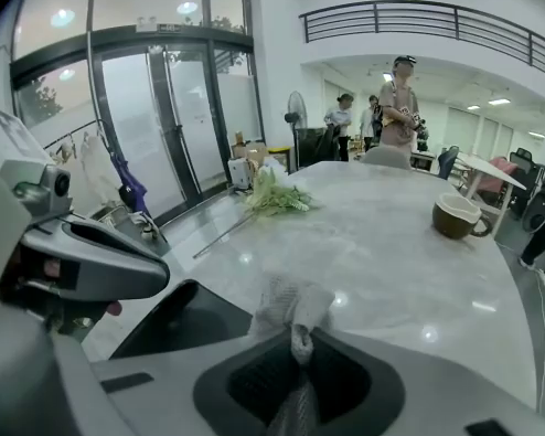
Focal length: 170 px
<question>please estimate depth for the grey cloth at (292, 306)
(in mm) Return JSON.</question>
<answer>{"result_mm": 97}</answer>
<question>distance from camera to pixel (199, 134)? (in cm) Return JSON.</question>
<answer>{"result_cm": 233.8}</answer>
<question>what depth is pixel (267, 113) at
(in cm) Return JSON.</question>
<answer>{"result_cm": 293.2}</answer>
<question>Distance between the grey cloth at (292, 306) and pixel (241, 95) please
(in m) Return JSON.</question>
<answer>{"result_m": 3.379}</answer>
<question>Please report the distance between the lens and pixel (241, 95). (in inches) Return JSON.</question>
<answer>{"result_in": 103.6}</answer>
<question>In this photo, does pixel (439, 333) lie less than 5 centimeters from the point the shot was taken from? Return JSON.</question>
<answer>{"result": false}</answer>
